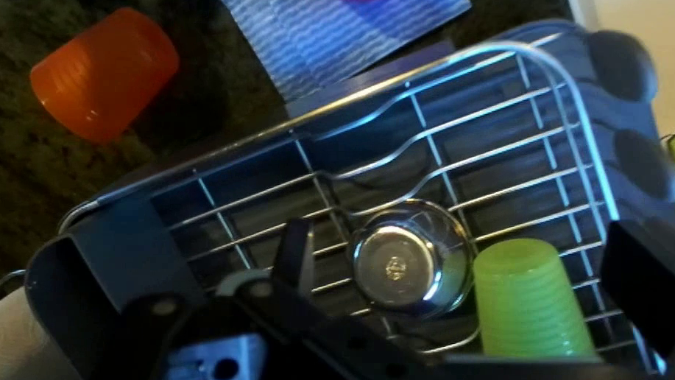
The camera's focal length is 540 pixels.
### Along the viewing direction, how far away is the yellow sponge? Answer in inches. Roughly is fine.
Not in frame

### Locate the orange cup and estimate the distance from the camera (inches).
108,74, 15 inches

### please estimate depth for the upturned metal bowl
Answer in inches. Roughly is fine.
13

